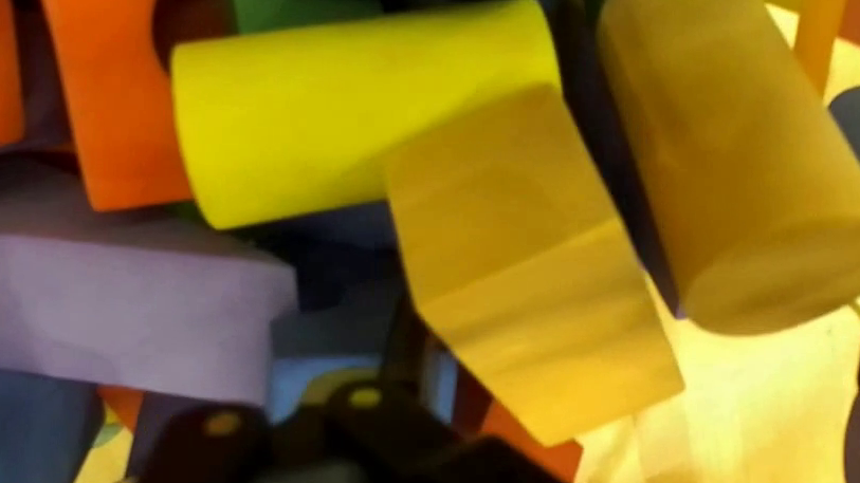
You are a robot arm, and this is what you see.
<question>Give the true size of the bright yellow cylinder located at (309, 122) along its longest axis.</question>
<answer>7.2 centimeters</answer>
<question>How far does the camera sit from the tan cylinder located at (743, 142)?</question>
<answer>13.5 centimeters</answer>
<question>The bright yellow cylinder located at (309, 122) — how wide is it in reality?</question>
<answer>3.6 centimeters</answer>
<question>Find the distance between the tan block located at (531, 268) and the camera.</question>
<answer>13.2 centimeters</answer>
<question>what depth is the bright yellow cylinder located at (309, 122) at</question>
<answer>14.9 centimeters</answer>
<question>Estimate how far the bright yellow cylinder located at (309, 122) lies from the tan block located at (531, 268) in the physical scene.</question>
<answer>5.3 centimeters</answer>
